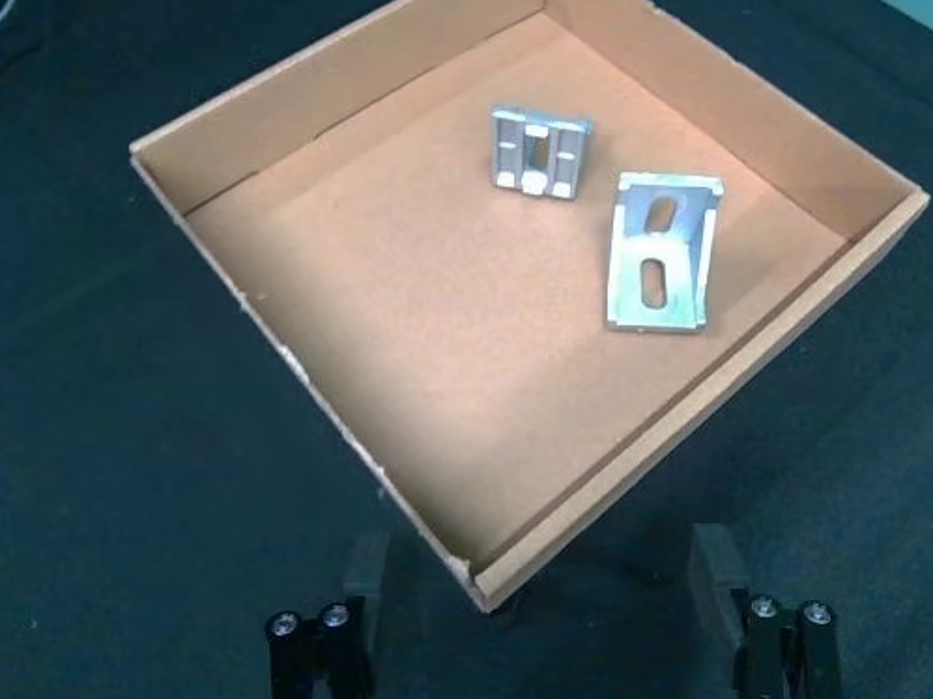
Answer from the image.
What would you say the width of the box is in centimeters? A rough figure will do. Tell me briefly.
About 20 centimetres, judging by the image.
